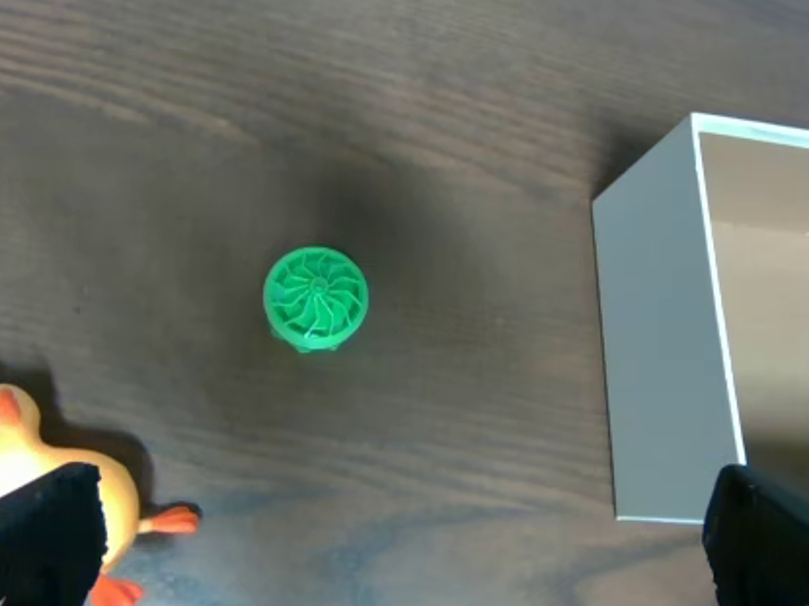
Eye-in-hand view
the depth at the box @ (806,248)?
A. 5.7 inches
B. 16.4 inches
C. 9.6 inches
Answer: B
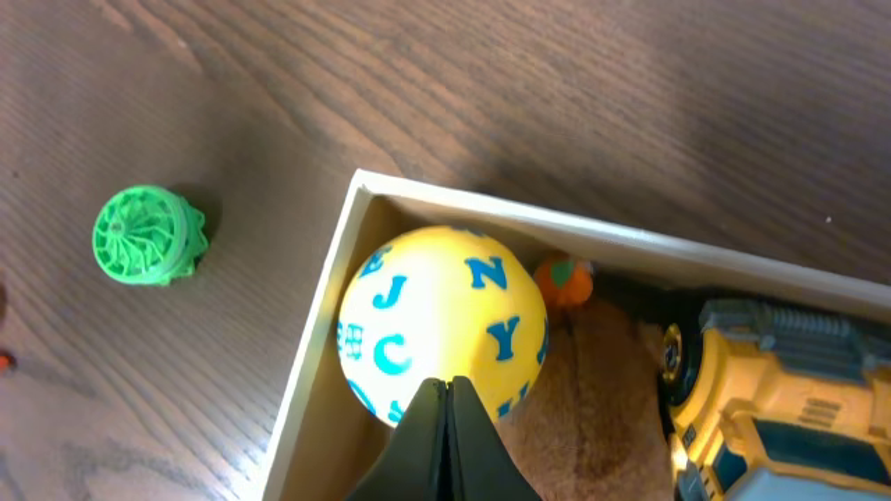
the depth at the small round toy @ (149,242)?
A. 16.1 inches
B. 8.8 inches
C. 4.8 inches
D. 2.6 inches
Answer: B
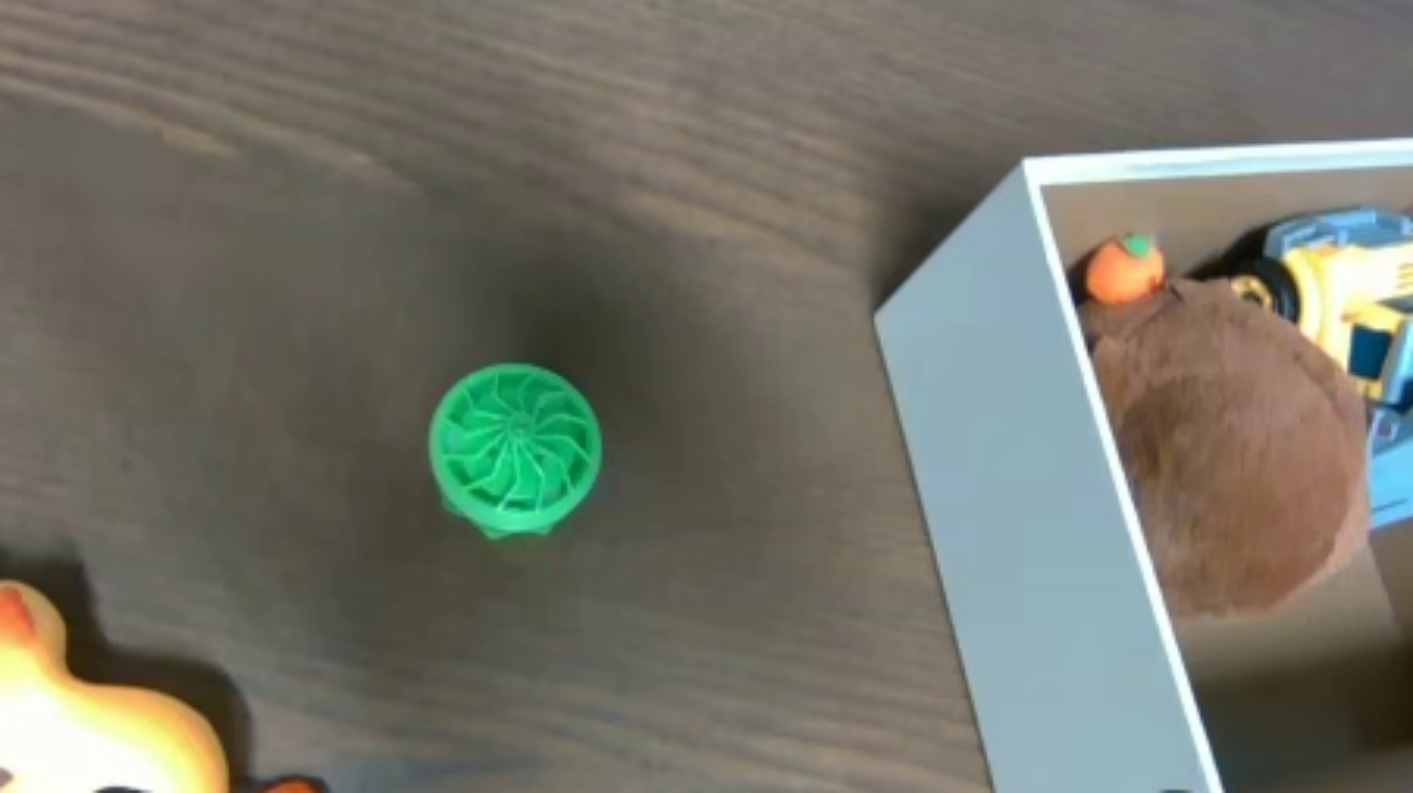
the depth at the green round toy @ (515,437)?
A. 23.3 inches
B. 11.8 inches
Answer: B
